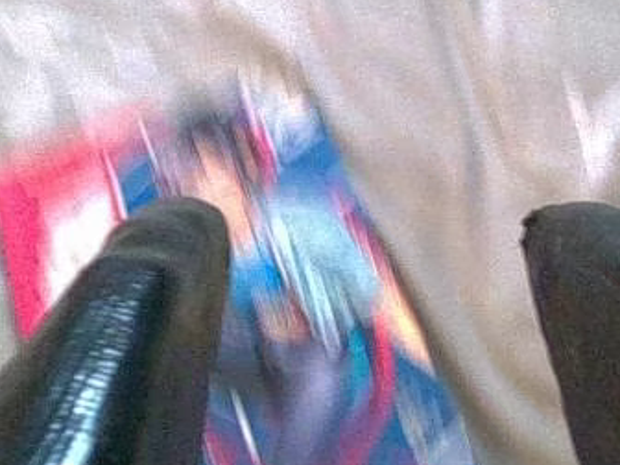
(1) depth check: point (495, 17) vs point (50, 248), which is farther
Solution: Farther: point (495, 17)
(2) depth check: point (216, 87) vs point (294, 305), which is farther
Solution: Farther: point (216, 87)
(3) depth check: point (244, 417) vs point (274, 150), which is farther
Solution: Farther: point (274, 150)
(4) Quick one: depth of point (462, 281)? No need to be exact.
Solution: Maybe 312 mm.
